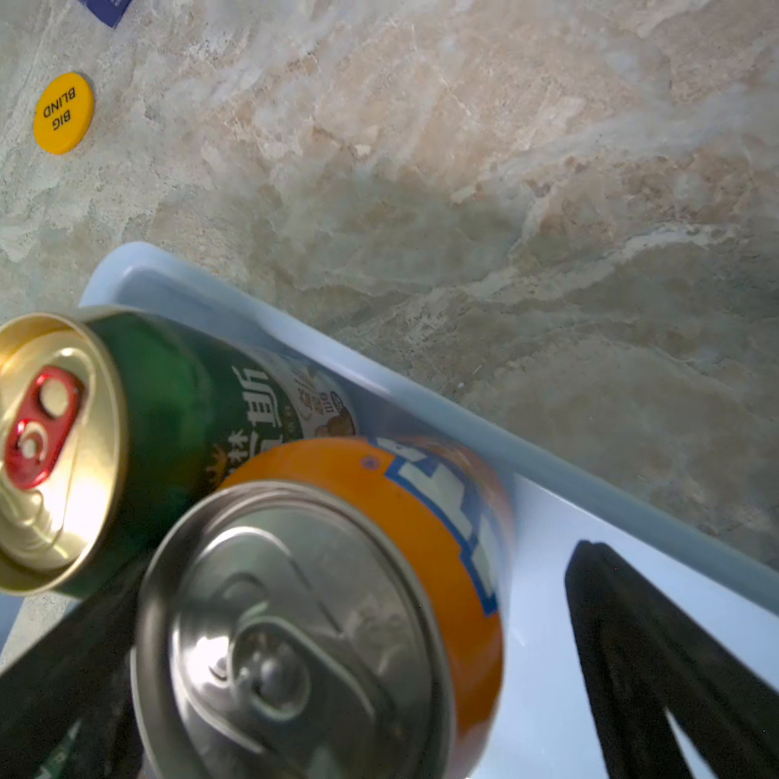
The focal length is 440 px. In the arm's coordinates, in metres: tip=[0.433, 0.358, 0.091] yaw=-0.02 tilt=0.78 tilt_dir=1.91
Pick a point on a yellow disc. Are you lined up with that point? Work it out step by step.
Yellow disc: pixel (67, 104)
Where the gripper would land if it went straight down: (431, 581)
Error right in the image ≈ -0.232 m
Error up in the image ≈ 0.264 m
Image right, in the arm's axes = (cos(yaw), sin(yaw)) = (cos(-0.02), sin(-0.02)) = (1.000, -0.020)
Image up, in the arm's axes = (-sin(yaw), cos(yaw)) = (0.020, 1.000)
Move = error right * image right + error up * image up = -0.232 * (1.000, -0.020) + 0.264 * (0.020, 1.000) = (-0.227, 0.269) m
Goal = tip + move = (0.433, 0.358) + (-0.227, 0.269) = (0.206, 0.627) m
Distance to move = sqrt((-0.227)^2 + 0.269^2) = 0.352 m
Lined up (within 0.02 m)? 0.352 >= 0.02, so no
